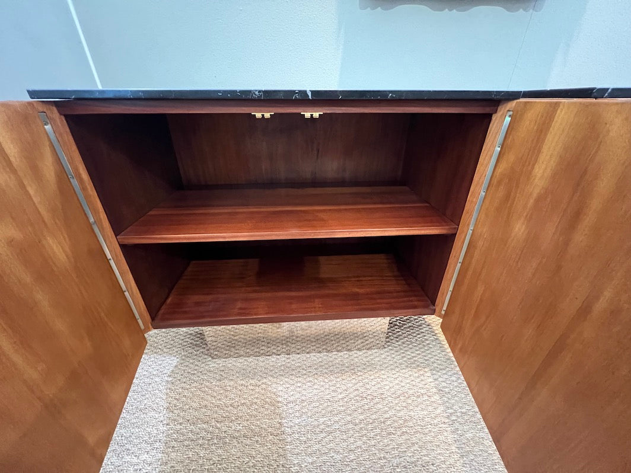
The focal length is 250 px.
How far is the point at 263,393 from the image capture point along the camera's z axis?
2.33 ft

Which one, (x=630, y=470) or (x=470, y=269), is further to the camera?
(x=470, y=269)

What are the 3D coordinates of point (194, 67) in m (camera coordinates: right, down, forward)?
(-0.45, -0.63, 0.93)

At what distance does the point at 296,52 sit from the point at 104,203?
82 cm

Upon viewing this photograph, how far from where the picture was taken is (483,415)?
578 mm

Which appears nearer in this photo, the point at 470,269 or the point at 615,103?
the point at 615,103

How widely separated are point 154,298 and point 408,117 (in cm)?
93

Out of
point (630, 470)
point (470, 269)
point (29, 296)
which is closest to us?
point (630, 470)

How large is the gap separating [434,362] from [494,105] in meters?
0.73

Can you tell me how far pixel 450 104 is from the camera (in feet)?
1.62

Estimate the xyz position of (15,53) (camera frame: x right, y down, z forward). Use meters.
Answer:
(-0.84, -0.51, 0.70)

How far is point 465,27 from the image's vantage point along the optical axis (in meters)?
0.92

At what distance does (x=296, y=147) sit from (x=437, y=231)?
50 cm

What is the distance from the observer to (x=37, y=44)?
29.2 inches

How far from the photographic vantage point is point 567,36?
955mm

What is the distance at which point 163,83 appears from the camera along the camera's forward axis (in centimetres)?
95

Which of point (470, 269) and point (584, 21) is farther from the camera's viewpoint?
point (584, 21)

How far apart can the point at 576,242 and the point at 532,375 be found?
0.25 meters

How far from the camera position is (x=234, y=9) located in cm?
84

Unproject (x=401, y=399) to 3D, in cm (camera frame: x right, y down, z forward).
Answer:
(24, 46, 70)

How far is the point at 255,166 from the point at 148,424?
784mm

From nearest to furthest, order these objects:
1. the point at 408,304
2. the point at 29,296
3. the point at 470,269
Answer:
1. the point at 29,296
2. the point at 470,269
3. the point at 408,304

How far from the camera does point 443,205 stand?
663 mm
